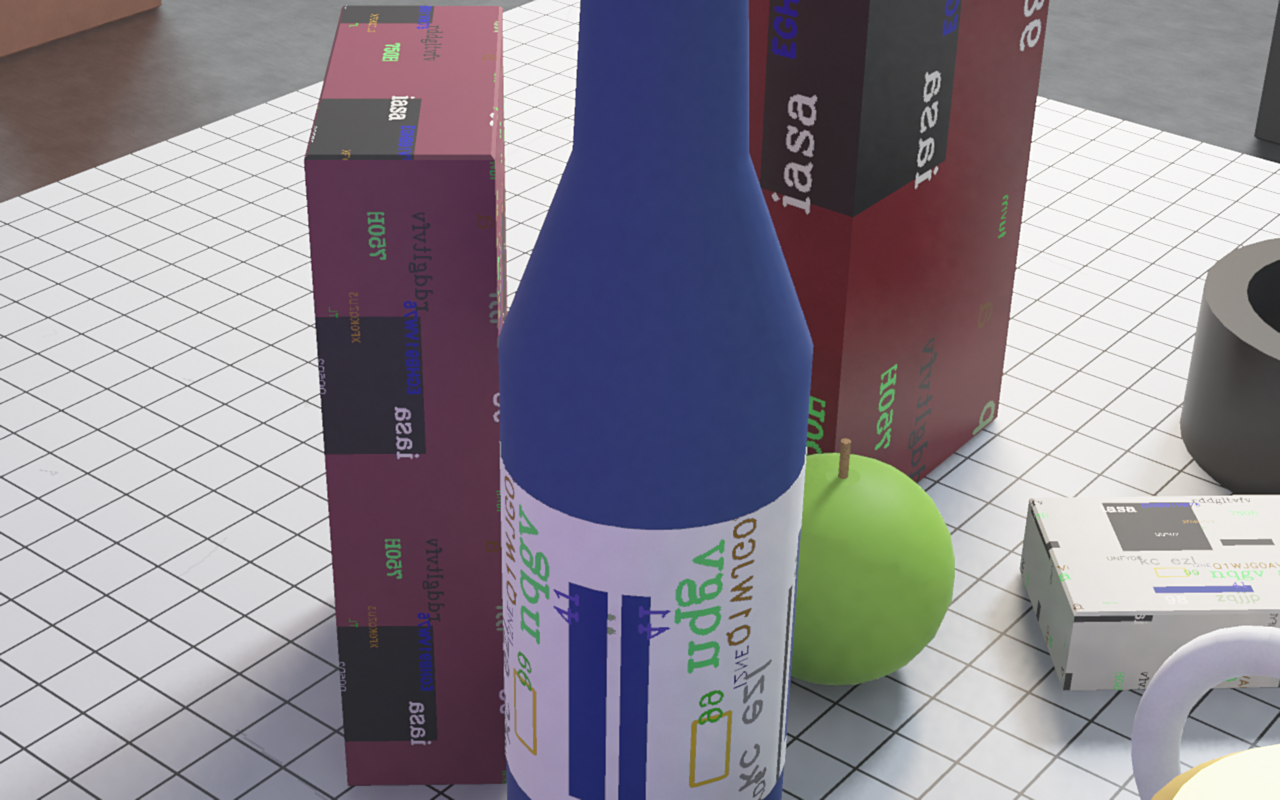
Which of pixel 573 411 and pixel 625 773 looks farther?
pixel 625 773

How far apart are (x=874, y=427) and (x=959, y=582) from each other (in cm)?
4.9

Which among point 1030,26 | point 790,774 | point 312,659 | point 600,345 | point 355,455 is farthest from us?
point 1030,26

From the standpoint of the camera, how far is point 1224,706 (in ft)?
1.690

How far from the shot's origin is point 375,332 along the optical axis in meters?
0.421

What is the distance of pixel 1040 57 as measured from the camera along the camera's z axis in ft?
1.886

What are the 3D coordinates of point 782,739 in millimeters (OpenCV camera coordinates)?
(30, 71, 424)

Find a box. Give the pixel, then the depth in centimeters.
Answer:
[413,384], 42.8 centimeters

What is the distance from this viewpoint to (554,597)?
389 mm

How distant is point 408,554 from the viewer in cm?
44.9

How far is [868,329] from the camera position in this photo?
1.779 ft

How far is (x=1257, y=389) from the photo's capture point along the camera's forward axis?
1.910 ft

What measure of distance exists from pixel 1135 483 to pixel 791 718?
0.156 metres

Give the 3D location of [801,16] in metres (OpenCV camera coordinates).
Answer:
(0.040, -0.094, 0.500)

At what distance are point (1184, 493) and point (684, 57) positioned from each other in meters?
0.311

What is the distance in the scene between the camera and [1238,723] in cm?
50.9

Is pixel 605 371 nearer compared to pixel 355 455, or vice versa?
pixel 605 371

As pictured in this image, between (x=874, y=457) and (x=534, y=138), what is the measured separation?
0.980 feet
